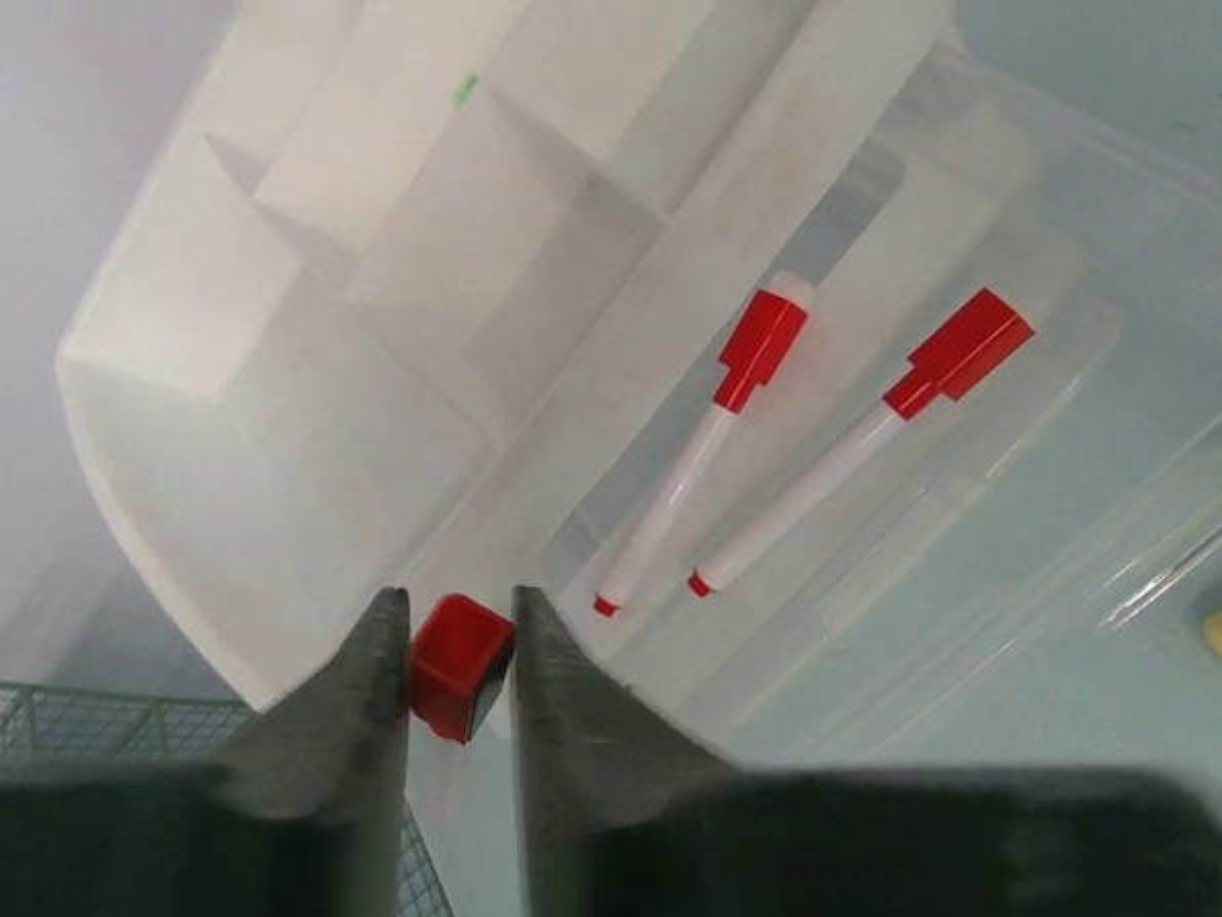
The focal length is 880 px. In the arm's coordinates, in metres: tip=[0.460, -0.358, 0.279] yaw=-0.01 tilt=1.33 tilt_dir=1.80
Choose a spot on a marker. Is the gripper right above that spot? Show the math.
Marker: at (985, 329)
Going straight down, the gripper lands at: (952, 716)
Gap right in the picture: about 0.065 m
Gap up in the picture: about 0.072 m
Picture right, in the arm's axes = (cos(yaw), sin(yaw)) = (cos(-0.01), sin(-0.01)) = (1.000, -0.010)
Picture up, in the arm's axes = (-sin(yaw), cos(yaw)) = (0.010, 1.000)
Move = gap right * picture right + gap up * picture up = 0.065 * (1.000, -0.010) + 0.072 * (0.010, 1.000) = (0.066, 0.071) m
New position = tip + move = (0.460, -0.358) + (0.066, 0.071) = (0.526, -0.287) m
Distance to move = sqrt(0.066^2 + 0.071^2) = 0.097 m
Lined up (within 0.02 m)? 0.097 >= 0.02, so no
